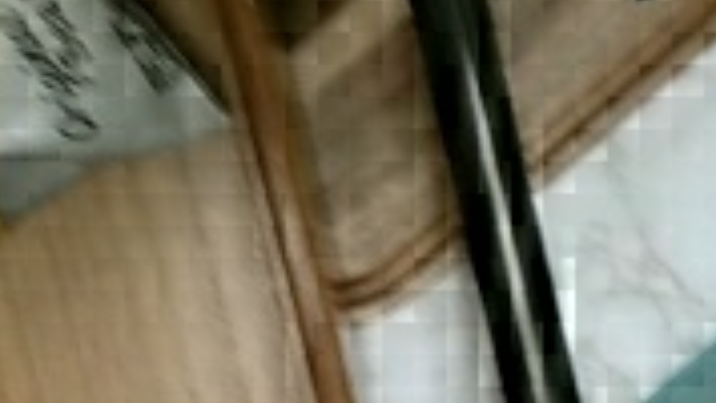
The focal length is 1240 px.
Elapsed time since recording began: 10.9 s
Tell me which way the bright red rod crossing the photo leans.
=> The rod is black rather than red, and it leans with its top toward the left.
which one is more distant the spot at pixel (231, 211) or the spot at pixel (545, 328)
=> the spot at pixel (231, 211)
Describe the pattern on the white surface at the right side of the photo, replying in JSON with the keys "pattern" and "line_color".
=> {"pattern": "marble-like veins", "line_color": "grey"}
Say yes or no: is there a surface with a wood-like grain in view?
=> Yes, there is a light brown surface with a wood-like grain at the lower left.
whats closer to the camera the spot at pixel (637, 324) or the spot seen at (500, 235)
=> the spot seen at (500, 235)
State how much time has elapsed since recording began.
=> 10.9 seconds have elapsed since recording began.
I want to know how far the spot at pixel (74, 356) is from the camera. No need to be exact.
=> about 40 centimeters
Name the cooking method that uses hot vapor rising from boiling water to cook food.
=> Steaming
